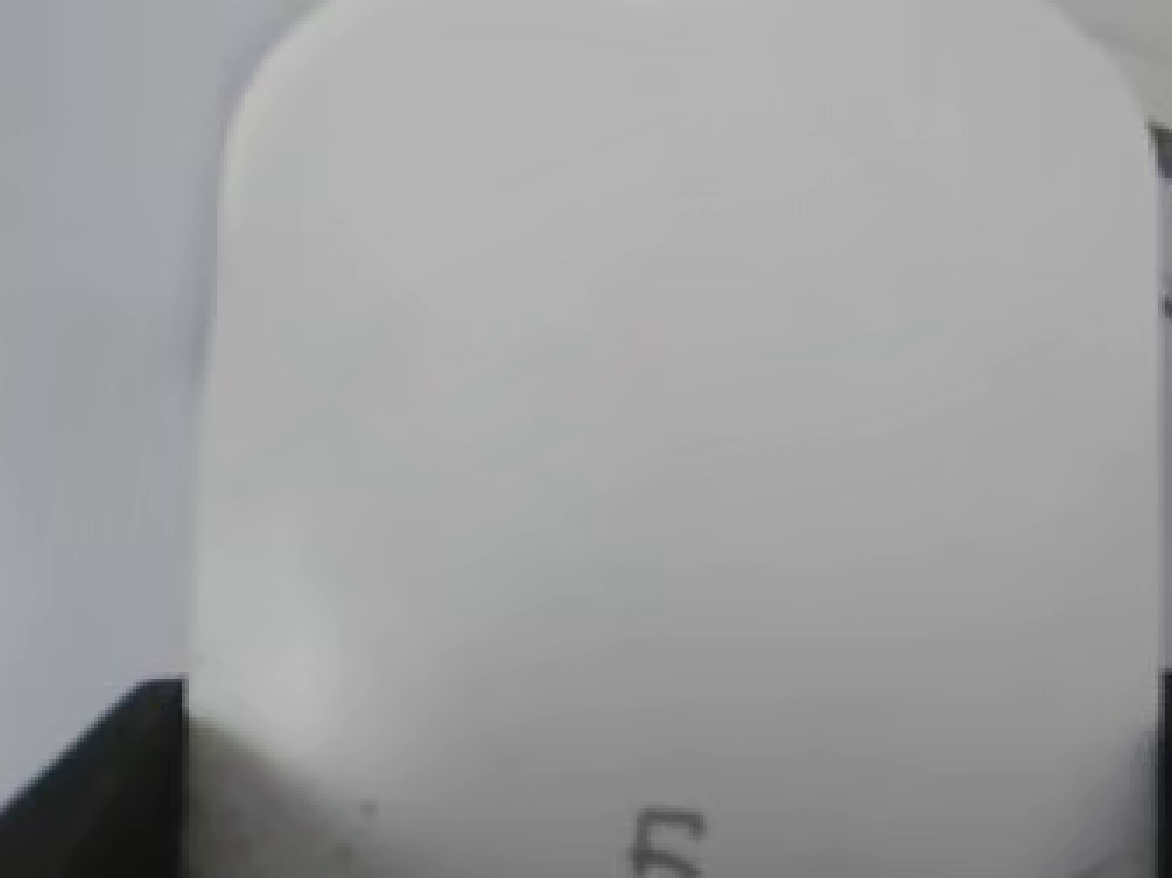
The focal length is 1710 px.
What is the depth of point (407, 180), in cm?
11.0
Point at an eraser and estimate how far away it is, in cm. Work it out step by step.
Pixel: (683, 662)
Endpoints: (189, 642), (1158, 650)
Span in the image = √((1158 - 189)² + (650 - 642)²) = 969 px
Real span ≈ 6.1 cm
Distance from the camera = focal length × real span / span in the image = 1710 × 6.1 / 969 = 10.8 cm
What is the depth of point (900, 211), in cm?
10.9
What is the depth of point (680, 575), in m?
0.11
